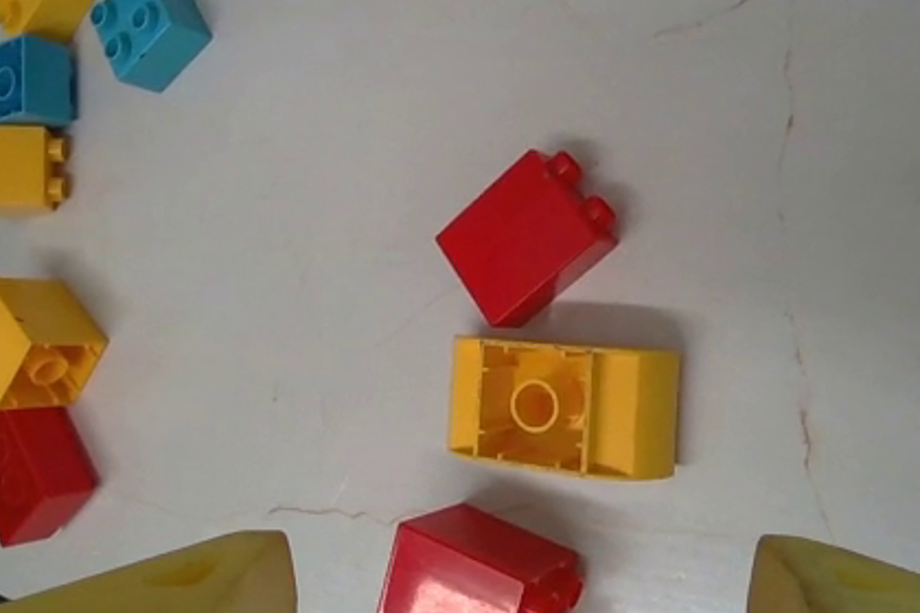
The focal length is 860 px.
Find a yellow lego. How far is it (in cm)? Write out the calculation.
Location: (568, 403)
Opposite edges: (452, 400), (677, 417)
Size in the image = sqrt((677 - 452)**2 + (417 - 400)**2) = 226 px
Real size ~ 5.9 cm
Depth = focal length * real size / size in the image = 860 * 5.9 / 226 = 22.5 cm
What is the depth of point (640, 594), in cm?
22.1
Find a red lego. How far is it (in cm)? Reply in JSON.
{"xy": [469, 600], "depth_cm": 20.9}
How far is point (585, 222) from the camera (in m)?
0.220
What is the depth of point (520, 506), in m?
0.239
